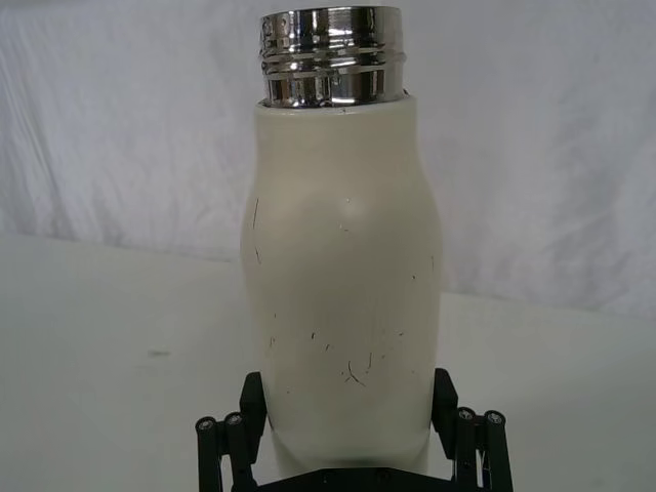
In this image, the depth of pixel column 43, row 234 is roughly 70.1 cm.
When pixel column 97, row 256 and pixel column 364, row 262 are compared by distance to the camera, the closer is pixel column 364, row 262.
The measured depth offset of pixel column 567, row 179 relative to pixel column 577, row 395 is 12.3 cm.
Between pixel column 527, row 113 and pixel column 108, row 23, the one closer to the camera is pixel column 527, row 113.
